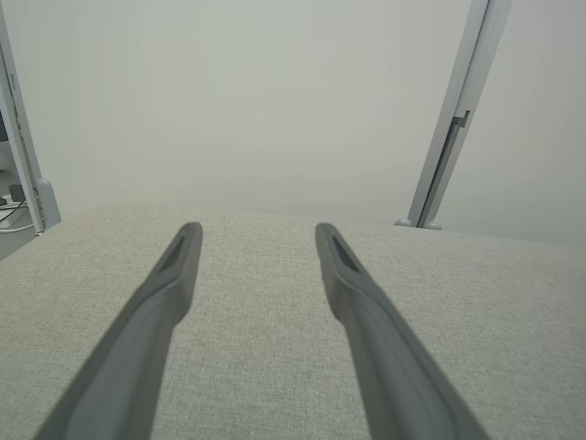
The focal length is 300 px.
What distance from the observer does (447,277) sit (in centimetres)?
33.3

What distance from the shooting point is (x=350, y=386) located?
212 mm

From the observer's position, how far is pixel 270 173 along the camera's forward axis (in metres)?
0.714

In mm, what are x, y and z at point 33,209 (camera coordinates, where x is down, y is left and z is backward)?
(-30, 805, -850)

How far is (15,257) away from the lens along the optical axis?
31.3 cm

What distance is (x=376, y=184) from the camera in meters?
0.714

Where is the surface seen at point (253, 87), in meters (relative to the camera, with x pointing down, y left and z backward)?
(-0.282, 0.083, -0.625)

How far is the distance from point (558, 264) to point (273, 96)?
1.795 ft

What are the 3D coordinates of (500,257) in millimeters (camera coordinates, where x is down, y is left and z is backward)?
(47, -259, -391)

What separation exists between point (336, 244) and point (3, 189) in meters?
1.649

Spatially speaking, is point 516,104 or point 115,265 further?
point 516,104

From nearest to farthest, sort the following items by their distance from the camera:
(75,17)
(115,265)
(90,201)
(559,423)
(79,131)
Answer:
(559,423), (115,265), (75,17), (79,131), (90,201)

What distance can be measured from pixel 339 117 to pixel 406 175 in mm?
207

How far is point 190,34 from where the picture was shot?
581 millimetres

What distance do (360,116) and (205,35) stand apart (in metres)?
0.362

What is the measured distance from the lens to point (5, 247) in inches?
34.54

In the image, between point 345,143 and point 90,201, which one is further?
point 90,201

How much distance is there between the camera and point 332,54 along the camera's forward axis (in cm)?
59.0

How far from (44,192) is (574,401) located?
3.505 ft

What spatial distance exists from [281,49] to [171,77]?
0.245 metres

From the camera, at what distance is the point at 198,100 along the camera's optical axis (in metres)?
0.642

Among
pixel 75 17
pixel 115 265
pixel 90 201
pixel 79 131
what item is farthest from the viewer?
pixel 90 201

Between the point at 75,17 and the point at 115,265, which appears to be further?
the point at 75,17
